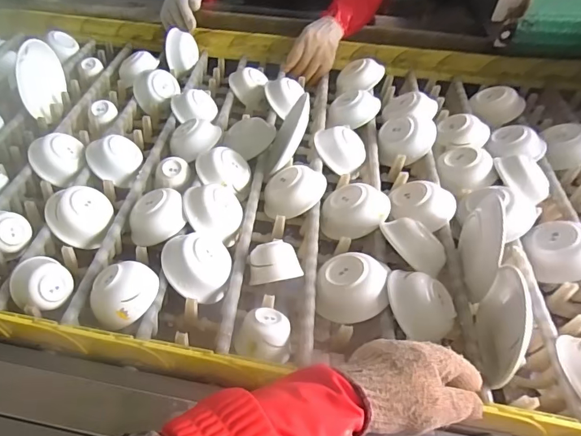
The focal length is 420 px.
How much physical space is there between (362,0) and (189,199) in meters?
0.759

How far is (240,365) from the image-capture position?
44.6 centimetres

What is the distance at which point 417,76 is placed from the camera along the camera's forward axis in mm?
1134

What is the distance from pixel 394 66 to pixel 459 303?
70.8 cm

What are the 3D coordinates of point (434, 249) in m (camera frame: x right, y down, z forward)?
(0.198, 0.050, 0.648)

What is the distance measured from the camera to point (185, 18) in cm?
102.2

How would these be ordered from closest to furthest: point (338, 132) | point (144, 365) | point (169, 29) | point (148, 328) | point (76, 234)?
1. point (144, 365)
2. point (148, 328)
3. point (76, 234)
4. point (338, 132)
5. point (169, 29)

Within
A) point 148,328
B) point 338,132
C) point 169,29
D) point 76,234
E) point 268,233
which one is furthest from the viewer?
point 169,29

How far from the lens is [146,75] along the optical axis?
0.918 m

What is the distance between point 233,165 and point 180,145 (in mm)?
122

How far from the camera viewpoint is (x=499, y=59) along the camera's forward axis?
1102mm

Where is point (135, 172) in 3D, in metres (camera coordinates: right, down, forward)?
(-0.284, -0.082, 0.727)

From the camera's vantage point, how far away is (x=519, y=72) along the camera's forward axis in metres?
1.123

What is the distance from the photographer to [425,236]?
64.5 centimetres

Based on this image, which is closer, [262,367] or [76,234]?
[262,367]

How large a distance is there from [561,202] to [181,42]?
0.832 metres

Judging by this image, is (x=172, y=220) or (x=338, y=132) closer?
(x=172, y=220)

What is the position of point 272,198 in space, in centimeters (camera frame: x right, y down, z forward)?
(-3.9, -3.1, 73.5)

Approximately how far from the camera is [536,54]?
1.045m

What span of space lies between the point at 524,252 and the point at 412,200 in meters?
0.172

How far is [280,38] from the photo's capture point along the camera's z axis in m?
1.106

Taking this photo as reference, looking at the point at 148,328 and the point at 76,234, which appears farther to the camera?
the point at 76,234

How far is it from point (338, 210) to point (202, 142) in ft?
0.935
